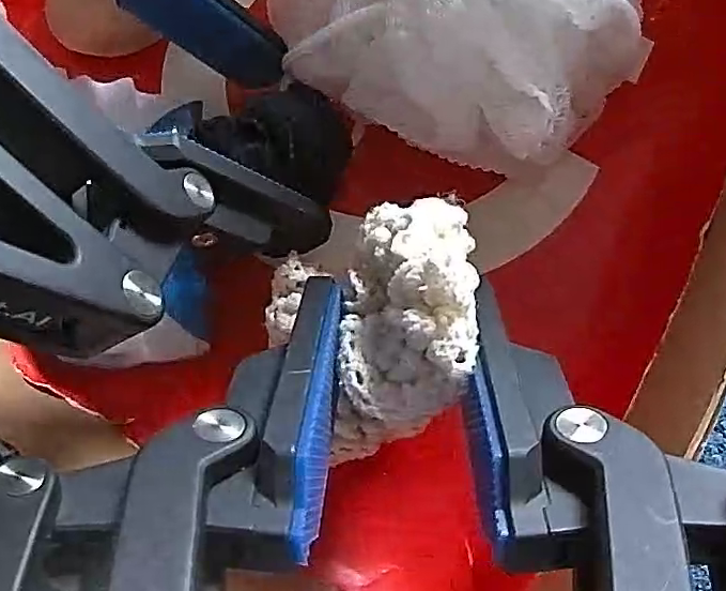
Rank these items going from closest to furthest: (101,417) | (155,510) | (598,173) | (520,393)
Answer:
(155,510)
(520,393)
(101,417)
(598,173)

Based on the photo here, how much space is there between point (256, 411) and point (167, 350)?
0.07 m

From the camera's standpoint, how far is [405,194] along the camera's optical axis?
17.8cm

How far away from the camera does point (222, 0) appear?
14.9 centimetres

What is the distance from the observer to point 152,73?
18.6cm

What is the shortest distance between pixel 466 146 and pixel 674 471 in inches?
3.72

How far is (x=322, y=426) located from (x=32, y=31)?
6.91 inches

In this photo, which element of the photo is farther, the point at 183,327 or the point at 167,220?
the point at 183,327

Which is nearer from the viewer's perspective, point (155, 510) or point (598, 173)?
point (155, 510)

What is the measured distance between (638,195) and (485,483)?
0.411 feet

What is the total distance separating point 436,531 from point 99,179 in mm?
106

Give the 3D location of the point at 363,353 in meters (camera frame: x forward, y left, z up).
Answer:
(0.113, 0.000, -0.010)

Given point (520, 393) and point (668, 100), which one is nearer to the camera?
point (520, 393)

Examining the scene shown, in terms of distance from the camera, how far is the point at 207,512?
0.241 ft

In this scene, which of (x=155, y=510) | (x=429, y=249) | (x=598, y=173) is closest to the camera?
(x=155, y=510)

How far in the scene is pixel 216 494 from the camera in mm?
77

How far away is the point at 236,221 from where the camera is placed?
13.1cm

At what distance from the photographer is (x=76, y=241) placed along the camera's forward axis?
83 mm

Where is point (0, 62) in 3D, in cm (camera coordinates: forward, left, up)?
(8.0, 5.3, 3.0)

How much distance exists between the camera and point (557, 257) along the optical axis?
173 mm

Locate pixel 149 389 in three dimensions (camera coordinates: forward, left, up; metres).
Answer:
(0.159, 0.053, -0.025)

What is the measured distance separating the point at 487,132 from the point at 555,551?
0.10 meters

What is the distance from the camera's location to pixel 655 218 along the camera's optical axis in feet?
0.56
